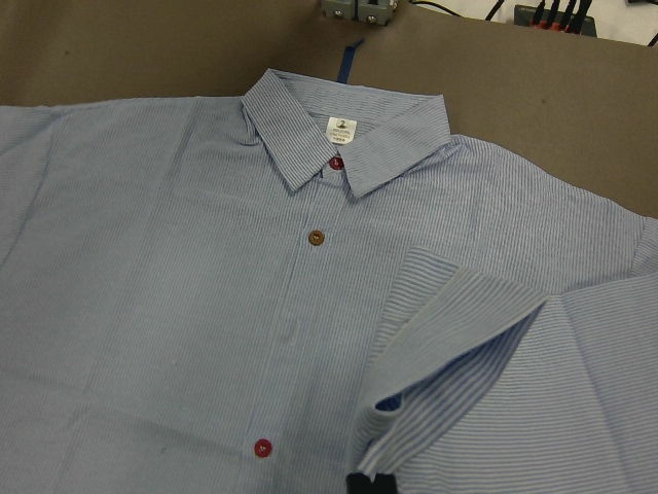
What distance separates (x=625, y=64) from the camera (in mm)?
438

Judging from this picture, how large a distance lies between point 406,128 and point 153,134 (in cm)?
23.1

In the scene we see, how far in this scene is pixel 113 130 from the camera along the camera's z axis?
44.1 centimetres

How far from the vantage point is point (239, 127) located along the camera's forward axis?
438 mm

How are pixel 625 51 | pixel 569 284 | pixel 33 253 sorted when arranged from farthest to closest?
pixel 625 51, pixel 33 253, pixel 569 284

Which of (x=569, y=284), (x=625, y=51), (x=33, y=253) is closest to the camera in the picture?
(x=569, y=284)

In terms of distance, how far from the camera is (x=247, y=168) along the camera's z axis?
0.42 meters

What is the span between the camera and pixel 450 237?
39.7cm

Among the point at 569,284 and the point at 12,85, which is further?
the point at 12,85

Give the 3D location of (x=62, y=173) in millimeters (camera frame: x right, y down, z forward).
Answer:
(-243, -65, 430)

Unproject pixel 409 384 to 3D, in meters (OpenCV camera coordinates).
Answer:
(0.029, 0.050, 0.172)

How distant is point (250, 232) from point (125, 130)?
0.521 feet

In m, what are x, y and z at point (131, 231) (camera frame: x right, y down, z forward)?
(-0.171, -0.012, 0.409)

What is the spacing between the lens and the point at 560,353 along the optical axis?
1.185 ft

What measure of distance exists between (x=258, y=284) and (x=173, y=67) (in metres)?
0.24

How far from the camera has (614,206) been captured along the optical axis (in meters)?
0.40

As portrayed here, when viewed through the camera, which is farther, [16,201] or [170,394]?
[16,201]

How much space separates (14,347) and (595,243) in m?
0.48

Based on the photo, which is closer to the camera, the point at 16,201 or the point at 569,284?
the point at 569,284

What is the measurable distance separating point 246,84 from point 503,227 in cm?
26.9

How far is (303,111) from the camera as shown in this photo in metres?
0.43

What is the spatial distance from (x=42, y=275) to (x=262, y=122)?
0.23 m

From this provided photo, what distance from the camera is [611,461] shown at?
0.33m
